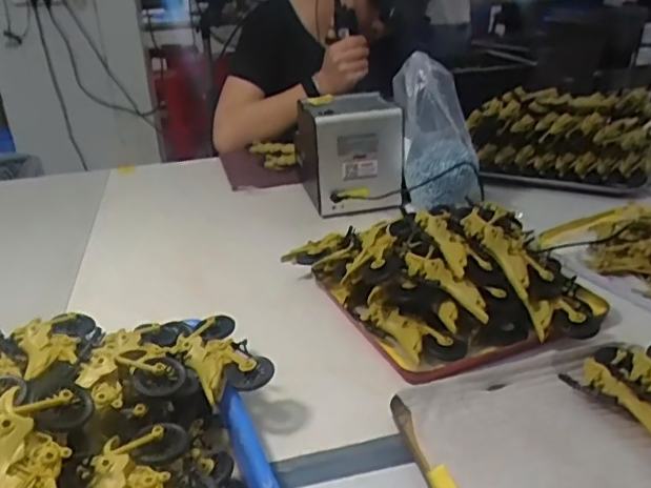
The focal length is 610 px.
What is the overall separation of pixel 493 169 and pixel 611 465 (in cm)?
57.0

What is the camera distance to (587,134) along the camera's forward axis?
91.5 centimetres

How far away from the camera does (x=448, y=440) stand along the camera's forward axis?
470 mm

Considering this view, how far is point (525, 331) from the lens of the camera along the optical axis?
569 millimetres

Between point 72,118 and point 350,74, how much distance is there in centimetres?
141.9

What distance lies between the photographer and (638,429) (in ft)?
1.531

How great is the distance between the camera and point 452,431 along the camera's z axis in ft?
1.577

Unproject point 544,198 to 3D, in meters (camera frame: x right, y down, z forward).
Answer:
(0.329, -0.069, 0.915)

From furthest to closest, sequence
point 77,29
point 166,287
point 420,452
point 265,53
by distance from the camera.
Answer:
point 77,29, point 265,53, point 166,287, point 420,452

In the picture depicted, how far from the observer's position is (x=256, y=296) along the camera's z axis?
712 millimetres

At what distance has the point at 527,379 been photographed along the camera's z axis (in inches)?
20.64

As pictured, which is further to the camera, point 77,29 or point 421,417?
point 77,29

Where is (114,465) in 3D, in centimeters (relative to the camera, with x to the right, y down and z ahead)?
(-12.8, 13.4, 37.0)

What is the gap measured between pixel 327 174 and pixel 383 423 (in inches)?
15.91

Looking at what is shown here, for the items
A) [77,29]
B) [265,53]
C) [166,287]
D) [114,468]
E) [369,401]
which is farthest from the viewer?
[77,29]

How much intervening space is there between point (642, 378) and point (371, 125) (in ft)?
1.502

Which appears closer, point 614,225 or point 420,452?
point 420,452

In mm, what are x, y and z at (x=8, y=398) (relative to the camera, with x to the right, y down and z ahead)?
(-189, 92, 364)

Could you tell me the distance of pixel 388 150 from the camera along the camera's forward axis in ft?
2.703

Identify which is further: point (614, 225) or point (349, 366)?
point (614, 225)

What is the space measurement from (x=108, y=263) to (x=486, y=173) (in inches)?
22.00

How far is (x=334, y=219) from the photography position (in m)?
0.859

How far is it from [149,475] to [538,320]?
0.371 metres
